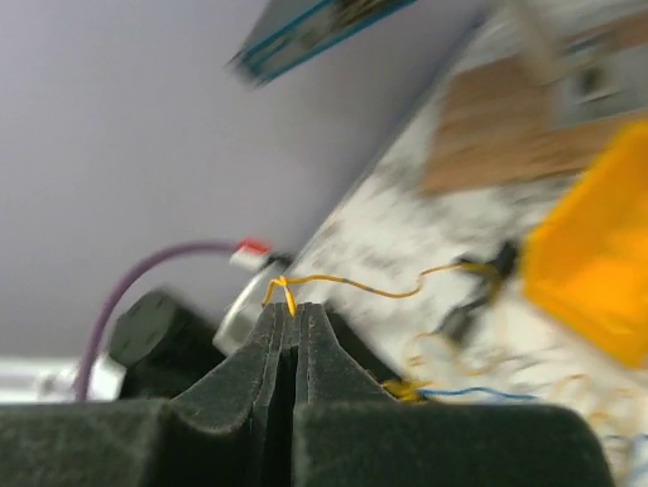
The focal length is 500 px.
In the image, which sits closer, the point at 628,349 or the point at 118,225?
the point at 628,349

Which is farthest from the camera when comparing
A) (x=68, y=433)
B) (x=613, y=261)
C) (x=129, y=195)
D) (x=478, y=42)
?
(x=478, y=42)

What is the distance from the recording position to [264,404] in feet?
0.25

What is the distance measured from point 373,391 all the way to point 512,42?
777mm

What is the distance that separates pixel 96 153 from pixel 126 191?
0.06 metres

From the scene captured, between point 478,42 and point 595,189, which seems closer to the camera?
point 595,189

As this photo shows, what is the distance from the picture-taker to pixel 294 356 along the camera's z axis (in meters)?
0.10

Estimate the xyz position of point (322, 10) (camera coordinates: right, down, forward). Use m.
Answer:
(-0.001, -0.205, 0.438)

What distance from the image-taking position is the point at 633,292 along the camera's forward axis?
43.4 centimetres

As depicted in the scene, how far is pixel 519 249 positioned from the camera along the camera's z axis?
0.53m

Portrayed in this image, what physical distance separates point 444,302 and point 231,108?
399 millimetres

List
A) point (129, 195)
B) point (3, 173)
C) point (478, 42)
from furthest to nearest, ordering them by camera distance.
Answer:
point (478, 42) → point (129, 195) → point (3, 173)

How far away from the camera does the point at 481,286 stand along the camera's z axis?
516 millimetres

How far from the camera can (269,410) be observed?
7.4 cm

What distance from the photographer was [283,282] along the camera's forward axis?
0.923 feet

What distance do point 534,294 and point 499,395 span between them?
0.330 feet

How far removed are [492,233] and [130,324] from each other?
1.330 ft

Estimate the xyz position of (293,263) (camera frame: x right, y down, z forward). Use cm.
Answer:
(-5.0, 3.3, 81.6)

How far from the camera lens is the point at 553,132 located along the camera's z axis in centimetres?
57.2

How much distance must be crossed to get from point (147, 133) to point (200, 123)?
73 millimetres

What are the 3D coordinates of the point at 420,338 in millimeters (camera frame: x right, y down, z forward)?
(107, 106, 556)

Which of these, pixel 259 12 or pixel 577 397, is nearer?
pixel 577 397

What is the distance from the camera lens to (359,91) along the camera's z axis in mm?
790
